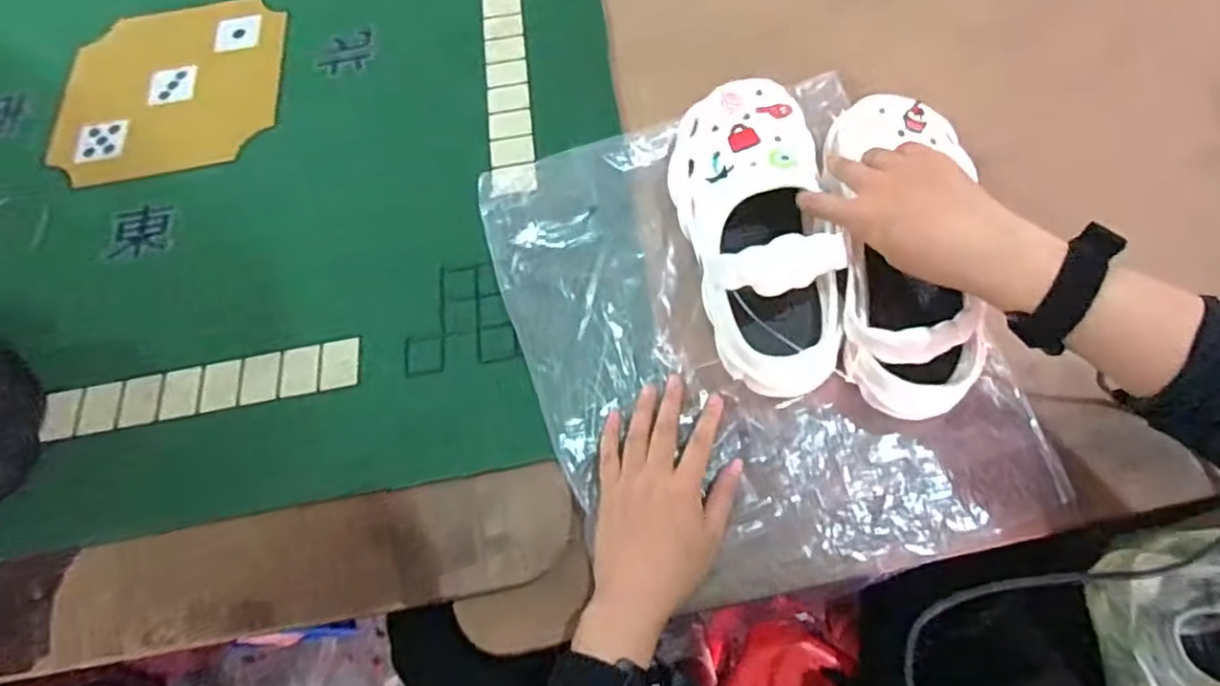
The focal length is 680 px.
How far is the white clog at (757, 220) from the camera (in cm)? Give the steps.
Edge pixels: (719, 86), (812, 393)
Physical size: about 24.8 cm
Size in pixels = sqrt((812 - 719)^2 + (393 - 86)^2) = 321 px
Depth = focal length * physical size / size in pixels = 680 * 24.8 / 321 = 52.5 cm
